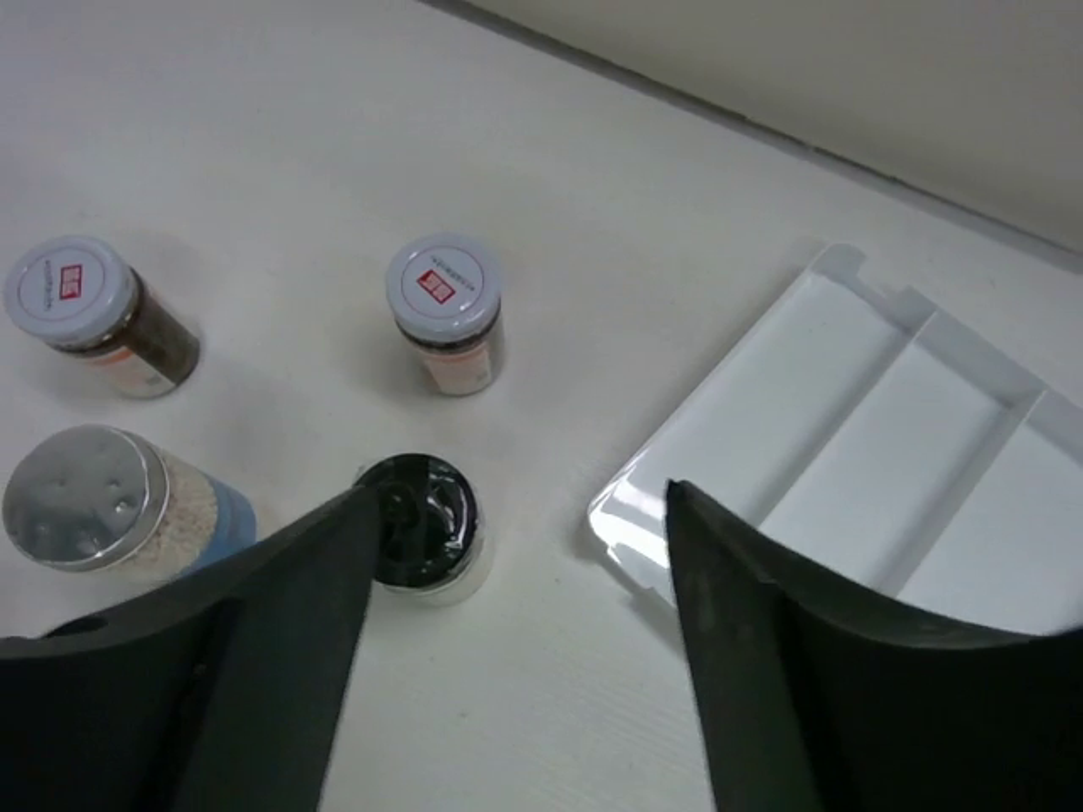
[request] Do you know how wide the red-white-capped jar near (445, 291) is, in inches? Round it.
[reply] about 2 in
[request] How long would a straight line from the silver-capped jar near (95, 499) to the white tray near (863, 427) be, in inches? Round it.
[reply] about 17 in
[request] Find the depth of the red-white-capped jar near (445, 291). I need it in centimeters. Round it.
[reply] about 35 cm
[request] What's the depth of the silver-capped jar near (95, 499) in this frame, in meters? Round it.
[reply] about 0.26 m
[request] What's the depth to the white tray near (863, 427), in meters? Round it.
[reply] about 0.43 m
